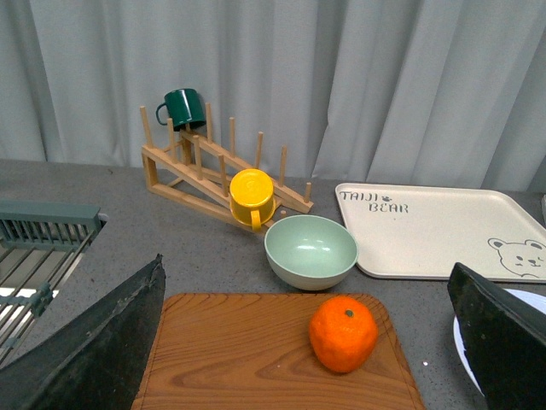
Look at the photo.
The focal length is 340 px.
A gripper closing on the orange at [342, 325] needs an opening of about 7.6 centimetres.
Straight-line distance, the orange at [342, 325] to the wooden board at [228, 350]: 13.9 centimetres.
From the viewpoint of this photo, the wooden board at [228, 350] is 39.6 centimetres away.
